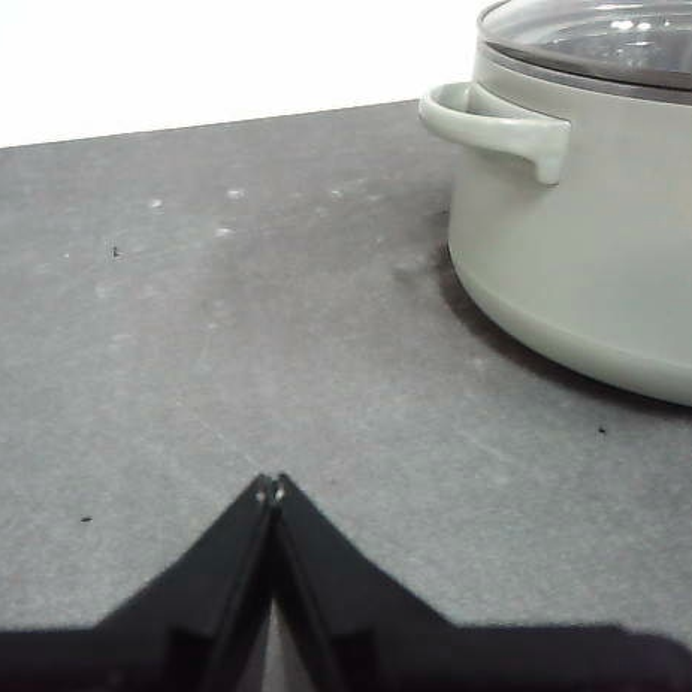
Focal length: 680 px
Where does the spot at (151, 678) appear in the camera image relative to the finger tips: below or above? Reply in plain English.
In the camera image, the spot at (151, 678) is below the finger tips.

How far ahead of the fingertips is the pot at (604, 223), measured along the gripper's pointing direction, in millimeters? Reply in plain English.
Measured along the approach axis, the fingertips are short of the pot at (604, 223) by 147 mm.

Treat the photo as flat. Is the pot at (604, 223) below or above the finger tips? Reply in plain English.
In the photo, the pot at (604, 223) is above the finger tips.

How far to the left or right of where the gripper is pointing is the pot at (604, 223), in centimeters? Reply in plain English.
Relative to the jaws, the side-to-side position of the pot at (604, 223) is 12.7 cm to the right.

